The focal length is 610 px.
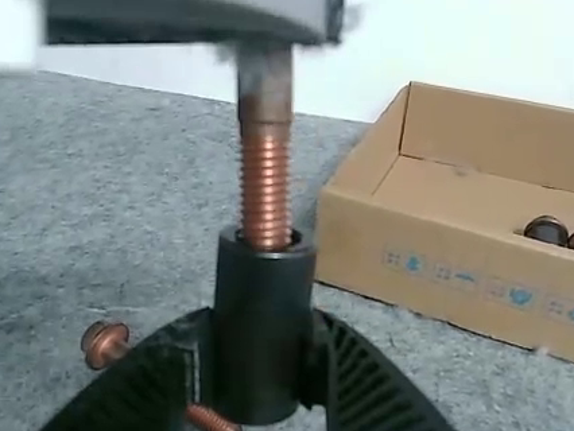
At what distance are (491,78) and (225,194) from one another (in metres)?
0.198

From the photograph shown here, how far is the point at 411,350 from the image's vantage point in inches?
10.23

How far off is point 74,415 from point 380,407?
1.84 inches

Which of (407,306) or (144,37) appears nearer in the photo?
(144,37)

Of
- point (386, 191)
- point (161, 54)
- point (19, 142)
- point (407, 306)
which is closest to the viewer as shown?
point (407, 306)

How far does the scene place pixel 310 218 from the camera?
13.57 inches

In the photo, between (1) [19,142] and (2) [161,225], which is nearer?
(2) [161,225]

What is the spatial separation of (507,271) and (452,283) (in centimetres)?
2.4

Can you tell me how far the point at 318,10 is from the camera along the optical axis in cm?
8.6

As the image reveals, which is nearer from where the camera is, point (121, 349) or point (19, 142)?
point (121, 349)

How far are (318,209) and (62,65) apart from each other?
1.169 feet

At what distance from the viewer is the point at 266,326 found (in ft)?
0.362

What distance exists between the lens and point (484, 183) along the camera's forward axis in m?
0.378

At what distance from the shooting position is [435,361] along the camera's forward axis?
255mm

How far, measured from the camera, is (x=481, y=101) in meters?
0.368

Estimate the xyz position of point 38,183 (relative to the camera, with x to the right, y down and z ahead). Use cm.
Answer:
(-15.2, -1.9, 37.4)

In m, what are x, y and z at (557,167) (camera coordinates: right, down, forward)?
(0.163, -0.029, 0.368)

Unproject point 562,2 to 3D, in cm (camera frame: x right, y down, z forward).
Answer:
(17.0, -13.2, 37.4)

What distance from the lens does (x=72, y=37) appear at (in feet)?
0.318

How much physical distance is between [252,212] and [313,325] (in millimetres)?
27

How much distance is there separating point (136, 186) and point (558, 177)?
0.257 metres

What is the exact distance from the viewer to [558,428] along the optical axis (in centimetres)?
22.7

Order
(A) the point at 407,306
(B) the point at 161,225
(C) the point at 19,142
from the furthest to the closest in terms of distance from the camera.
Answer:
(C) the point at 19,142 → (B) the point at 161,225 → (A) the point at 407,306
